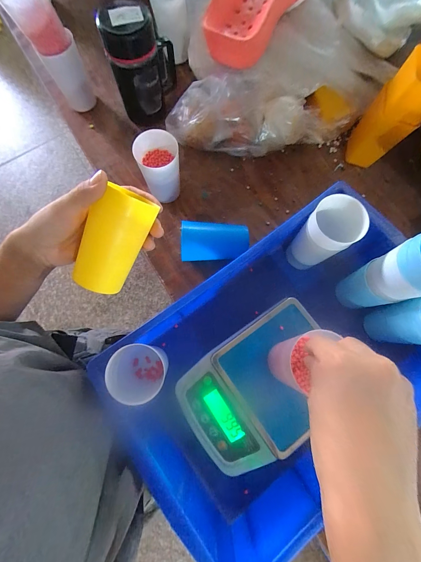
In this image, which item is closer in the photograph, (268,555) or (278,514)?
(268,555)

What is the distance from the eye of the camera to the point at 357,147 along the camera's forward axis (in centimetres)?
46.5

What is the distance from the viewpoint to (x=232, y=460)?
0.33m

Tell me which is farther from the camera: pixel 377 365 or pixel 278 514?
pixel 278 514

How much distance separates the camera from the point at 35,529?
0.478 ft

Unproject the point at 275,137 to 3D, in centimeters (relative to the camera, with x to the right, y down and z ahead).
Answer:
(11.5, -25.3, 44.6)

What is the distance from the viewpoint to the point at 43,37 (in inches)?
18.42

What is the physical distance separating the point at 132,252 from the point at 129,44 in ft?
1.32

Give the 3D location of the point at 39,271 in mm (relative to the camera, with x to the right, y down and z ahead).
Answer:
(-193, -10, 285)

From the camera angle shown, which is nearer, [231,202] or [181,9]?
[231,202]

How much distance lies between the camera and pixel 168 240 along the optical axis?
1.435ft

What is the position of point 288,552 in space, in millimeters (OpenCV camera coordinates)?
(75, 262, 245)

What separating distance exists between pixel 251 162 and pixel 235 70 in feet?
0.53

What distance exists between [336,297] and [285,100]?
358mm

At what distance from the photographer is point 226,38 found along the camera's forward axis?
43.3cm

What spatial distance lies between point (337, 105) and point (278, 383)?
0.51m

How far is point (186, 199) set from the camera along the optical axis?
466 millimetres

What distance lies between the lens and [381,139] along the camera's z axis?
1.401ft

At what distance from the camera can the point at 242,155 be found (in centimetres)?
48.2

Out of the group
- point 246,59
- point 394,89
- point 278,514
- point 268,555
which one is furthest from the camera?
point 246,59

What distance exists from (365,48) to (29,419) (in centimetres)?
68.1

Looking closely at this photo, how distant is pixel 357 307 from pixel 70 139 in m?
1.98

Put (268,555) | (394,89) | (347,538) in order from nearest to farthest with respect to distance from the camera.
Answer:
(347,538)
(268,555)
(394,89)
